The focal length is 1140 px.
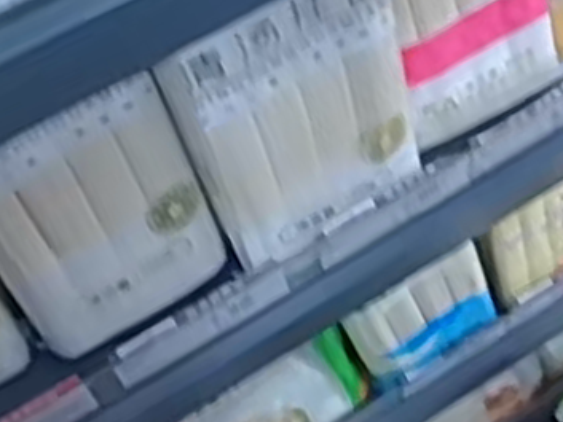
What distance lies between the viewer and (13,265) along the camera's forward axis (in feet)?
1.903

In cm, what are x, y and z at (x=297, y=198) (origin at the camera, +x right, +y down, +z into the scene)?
(0.9, -0.7, 60.5)

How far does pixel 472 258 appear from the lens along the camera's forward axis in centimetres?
84.7

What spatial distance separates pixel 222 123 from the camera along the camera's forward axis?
21.04 inches

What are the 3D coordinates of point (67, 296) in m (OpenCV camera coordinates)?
(-0.108, 0.043, 0.606)

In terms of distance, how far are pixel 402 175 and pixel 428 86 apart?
0.191ft

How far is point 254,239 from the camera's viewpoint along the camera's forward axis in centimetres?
60.8

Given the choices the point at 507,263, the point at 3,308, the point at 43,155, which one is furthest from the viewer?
the point at 507,263

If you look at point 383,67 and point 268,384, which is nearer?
point 383,67

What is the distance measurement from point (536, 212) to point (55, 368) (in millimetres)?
390

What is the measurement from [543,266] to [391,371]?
0.149 m

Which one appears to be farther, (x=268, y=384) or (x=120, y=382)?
(x=268, y=384)

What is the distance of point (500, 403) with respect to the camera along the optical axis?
1.153 meters

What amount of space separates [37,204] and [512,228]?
422mm

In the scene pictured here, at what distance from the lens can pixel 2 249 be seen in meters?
0.570

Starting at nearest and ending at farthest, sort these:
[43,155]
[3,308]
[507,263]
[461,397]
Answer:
[43,155]
[3,308]
[507,263]
[461,397]

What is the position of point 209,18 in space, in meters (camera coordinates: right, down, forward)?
(-0.030, -0.082, 0.489)

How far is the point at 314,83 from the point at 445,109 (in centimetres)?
13.2

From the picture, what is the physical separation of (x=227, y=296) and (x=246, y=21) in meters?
0.174

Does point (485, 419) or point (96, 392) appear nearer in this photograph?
point (96, 392)

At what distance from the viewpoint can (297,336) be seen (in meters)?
0.814

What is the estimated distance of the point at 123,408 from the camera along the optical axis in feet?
2.590

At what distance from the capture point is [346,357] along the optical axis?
873 millimetres
